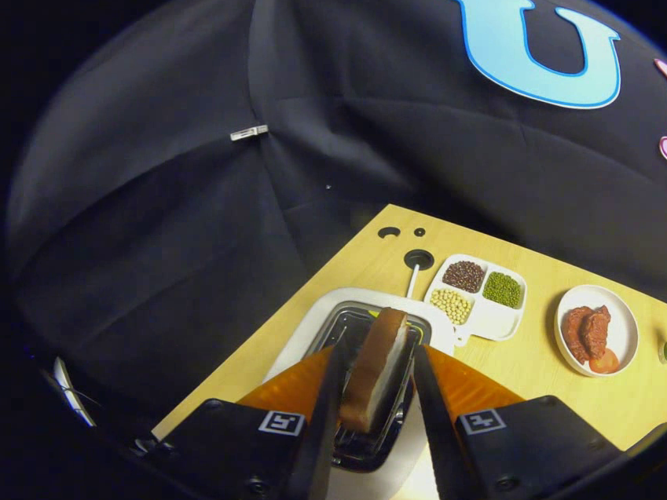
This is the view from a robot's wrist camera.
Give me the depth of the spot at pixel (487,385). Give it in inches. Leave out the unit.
3.3

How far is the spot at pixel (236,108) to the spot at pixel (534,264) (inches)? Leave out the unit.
32.1

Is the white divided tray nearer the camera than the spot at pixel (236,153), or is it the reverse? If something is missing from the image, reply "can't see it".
white divided tray

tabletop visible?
yes

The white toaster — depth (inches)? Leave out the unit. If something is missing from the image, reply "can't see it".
can't see it

